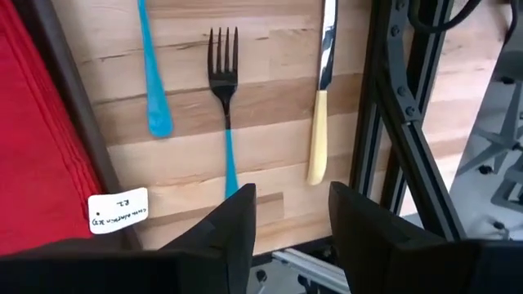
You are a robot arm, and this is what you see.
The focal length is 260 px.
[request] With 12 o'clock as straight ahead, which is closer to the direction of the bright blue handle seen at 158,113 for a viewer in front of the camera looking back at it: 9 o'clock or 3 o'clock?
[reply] 3 o'clock
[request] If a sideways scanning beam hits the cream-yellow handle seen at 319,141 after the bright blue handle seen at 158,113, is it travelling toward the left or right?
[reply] right
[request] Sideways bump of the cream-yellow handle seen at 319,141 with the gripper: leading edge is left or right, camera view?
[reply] right
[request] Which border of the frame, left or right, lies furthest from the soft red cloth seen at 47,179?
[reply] right
